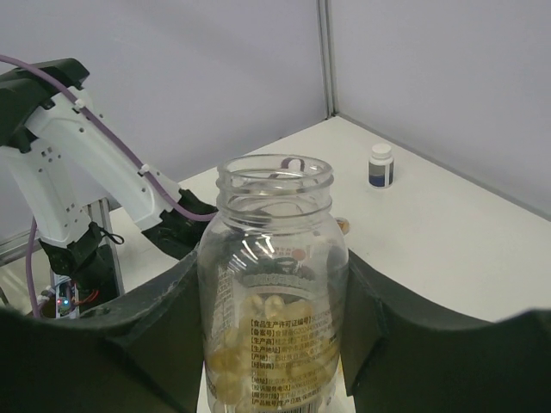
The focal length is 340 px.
The bottle at (272, 260) lies roughly 5.6 cm from the fingertips.
